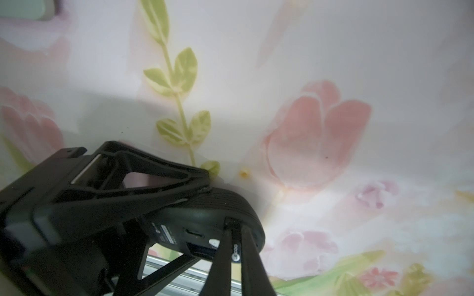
**Question:** how much sideways and how much vertical for the gripper to target the black mouse located at (205, 212)
**Answer:** 18 mm to the left and 9 mm up to line up with the black mouse located at (205, 212).

**Question:** How far forward, along the gripper's axis, is the black mouse located at (205, 212) from the tips of the jaws?
**Answer:** About 10 mm along the axis.

